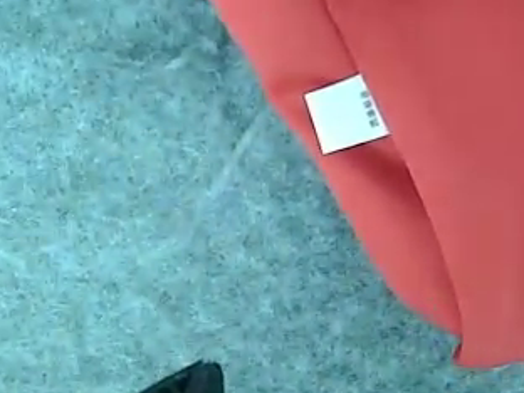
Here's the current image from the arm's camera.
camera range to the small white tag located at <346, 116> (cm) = 17
